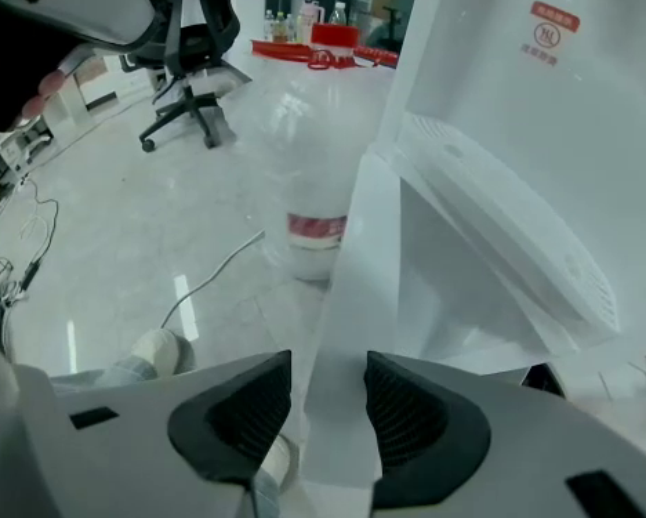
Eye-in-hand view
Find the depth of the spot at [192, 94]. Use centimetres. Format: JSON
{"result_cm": 83.2}
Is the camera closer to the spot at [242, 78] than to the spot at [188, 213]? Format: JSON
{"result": false}
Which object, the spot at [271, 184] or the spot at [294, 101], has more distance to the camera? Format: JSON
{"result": "spot at [271, 184]"}
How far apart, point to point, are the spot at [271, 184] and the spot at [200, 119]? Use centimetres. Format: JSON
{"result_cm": 90.7}
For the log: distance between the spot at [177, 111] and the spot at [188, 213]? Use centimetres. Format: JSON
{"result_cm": 71.2}
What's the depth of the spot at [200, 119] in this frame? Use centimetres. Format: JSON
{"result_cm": 82.0}
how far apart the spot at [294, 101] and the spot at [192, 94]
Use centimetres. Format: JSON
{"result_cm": 112.2}
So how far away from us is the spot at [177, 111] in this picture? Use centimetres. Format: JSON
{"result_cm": 83.0}
